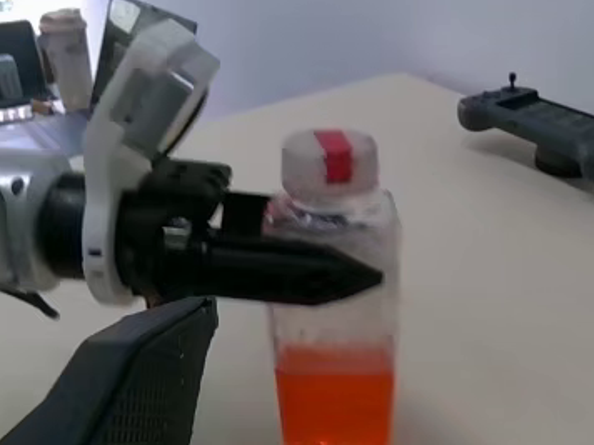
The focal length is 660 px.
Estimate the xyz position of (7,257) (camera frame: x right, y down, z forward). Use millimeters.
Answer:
(-123, 16, 295)

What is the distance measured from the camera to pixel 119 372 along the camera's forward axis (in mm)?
73

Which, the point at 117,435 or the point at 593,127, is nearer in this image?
the point at 117,435

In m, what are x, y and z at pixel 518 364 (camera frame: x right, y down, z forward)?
(0.142, 0.092, 0.407)

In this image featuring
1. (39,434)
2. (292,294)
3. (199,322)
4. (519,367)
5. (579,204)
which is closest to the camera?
(39,434)

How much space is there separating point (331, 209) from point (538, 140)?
442 millimetres

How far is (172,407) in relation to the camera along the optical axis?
8.4 centimetres

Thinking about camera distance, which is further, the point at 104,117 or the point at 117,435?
the point at 104,117

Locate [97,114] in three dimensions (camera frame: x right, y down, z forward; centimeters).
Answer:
(-7.9, -4.3, 27.4)

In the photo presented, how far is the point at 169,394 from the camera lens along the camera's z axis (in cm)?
8.3

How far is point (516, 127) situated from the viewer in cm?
65.5

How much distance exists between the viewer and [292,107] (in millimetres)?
851

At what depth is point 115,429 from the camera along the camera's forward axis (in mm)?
68

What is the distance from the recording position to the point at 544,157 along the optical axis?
2.141 ft

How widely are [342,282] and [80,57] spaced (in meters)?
0.970

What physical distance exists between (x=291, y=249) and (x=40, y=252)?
111 millimetres

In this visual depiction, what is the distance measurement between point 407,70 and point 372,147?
72.3 cm

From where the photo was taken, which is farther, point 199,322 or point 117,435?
point 199,322

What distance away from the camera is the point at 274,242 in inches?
10.47

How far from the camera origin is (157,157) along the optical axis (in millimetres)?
289

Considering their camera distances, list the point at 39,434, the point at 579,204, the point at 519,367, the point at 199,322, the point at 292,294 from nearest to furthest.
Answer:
1. the point at 39,434
2. the point at 199,322
3. the point at 292,294
4. the point at 519,367
5. the point at 579,204

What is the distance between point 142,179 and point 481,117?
485 mm

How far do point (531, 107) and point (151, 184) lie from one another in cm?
51.1
